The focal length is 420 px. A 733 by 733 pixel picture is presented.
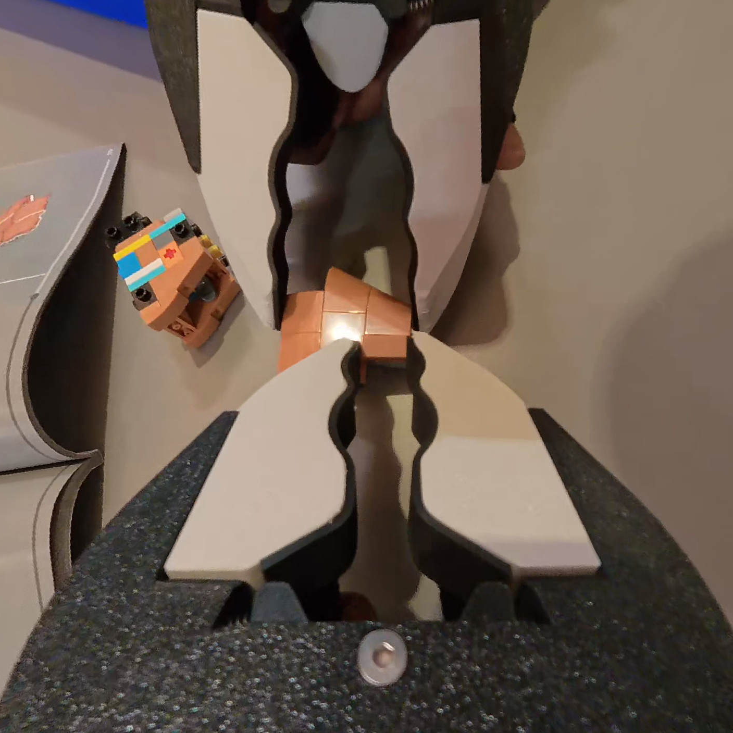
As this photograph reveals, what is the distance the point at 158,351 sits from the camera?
0.194 metres

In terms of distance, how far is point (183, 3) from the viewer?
0.114 m

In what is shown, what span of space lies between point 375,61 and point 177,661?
0.163 metres

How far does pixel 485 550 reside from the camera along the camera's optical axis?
0.064m

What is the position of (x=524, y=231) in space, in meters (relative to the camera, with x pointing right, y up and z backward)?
(0.069, 0.057, -0.178)

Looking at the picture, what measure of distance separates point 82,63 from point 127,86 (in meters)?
0.038

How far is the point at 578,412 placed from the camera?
155 millimetres

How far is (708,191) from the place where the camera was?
0.168 m

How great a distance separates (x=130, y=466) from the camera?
182 mm

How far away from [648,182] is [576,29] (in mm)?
91

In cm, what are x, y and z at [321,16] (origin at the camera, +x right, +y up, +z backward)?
(-1.3, 10.3, -12.7)

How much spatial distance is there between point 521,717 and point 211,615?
41mm

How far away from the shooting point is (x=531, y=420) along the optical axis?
3.52 inches

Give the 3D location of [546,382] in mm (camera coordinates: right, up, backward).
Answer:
(71, -7, -160)

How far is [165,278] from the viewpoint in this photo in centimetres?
16.4

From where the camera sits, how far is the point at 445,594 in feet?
0.478
